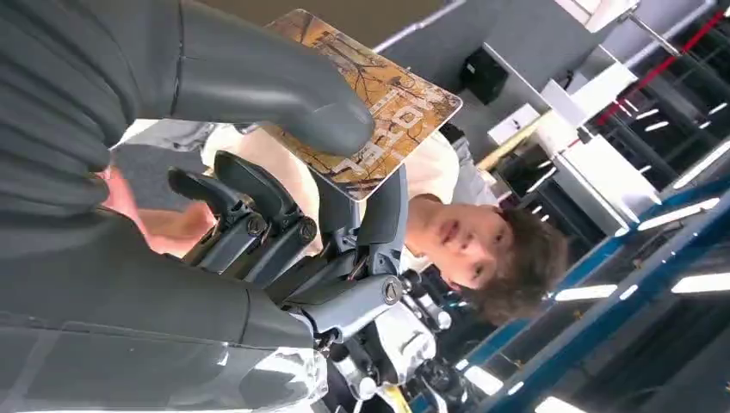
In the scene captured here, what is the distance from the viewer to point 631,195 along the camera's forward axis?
178.22 inches

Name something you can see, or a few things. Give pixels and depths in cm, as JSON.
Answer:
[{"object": "card", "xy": [380, 101], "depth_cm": 12.2}]

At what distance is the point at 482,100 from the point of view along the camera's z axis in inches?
110.72

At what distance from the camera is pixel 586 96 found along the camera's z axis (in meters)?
3.949
